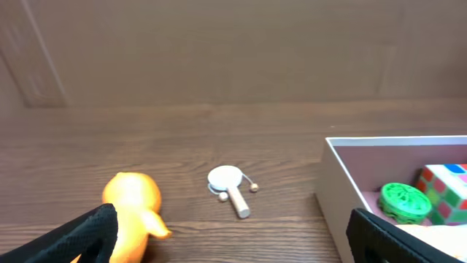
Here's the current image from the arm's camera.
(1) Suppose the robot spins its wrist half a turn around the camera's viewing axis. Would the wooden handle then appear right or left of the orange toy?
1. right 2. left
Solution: 2
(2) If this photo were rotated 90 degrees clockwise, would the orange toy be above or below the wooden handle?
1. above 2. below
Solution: 1
